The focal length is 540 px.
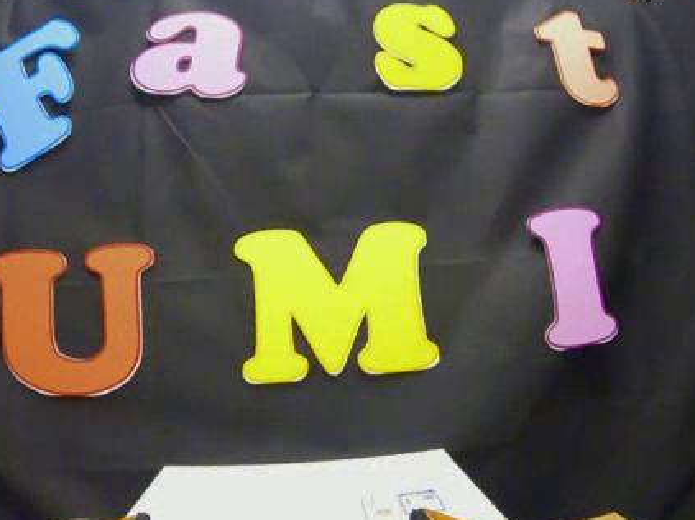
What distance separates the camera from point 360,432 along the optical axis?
870mm

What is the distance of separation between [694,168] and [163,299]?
112.6 cm

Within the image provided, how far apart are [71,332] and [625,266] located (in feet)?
3.384

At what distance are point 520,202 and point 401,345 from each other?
1.231ft

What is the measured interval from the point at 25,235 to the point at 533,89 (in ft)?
3.396

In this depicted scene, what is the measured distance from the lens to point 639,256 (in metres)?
0.928

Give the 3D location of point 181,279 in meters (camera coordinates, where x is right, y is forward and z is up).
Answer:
(-0.280, 0.854, -0.037)

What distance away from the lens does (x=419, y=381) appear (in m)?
0.896

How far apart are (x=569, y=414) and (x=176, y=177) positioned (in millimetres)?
875

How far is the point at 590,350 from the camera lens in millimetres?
907

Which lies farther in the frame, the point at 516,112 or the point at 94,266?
the point at 516,112

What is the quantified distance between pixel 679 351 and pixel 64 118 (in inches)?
51.10

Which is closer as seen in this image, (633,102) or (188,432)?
(188,432)

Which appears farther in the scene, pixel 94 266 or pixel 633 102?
pixel 633 102

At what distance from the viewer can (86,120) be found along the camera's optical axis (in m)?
0.863

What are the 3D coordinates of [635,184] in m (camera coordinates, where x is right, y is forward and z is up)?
(0.589, 0.949, 0.179)

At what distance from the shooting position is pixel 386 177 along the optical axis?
0.931 meters

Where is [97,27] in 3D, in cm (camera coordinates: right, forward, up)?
(-49.3, 89.2, 55.6)

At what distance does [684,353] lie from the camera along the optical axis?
35.17 inches

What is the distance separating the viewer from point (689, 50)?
942mm

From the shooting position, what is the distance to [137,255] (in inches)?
33.21
